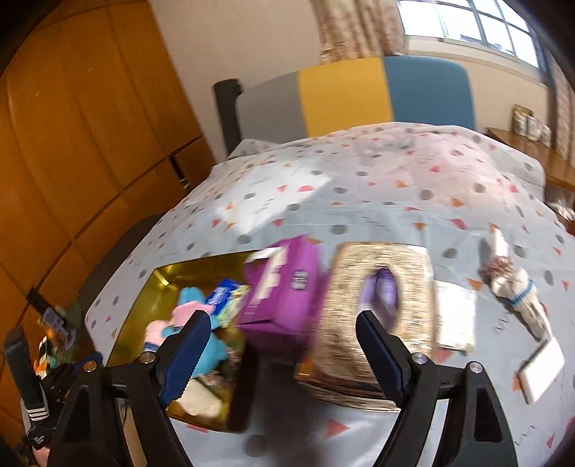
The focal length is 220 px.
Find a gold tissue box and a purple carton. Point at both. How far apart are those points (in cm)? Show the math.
Gold tissue box: at (336, 370), depth ≈ 15.2 cm
Purple carton: at (276, 318), depth ≈ 16.5 cm
Gap in the image plane ≈ 6.3 cm
Depth gap = 16.5 - 15.2 = 1.3 cm
Total distance = √(gap in the image plane² + depth gap²) = √(6.3² + 1.3²) = 6.4 cm
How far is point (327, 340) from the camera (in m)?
0.172
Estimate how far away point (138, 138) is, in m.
0.958
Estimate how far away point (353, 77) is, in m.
0.649
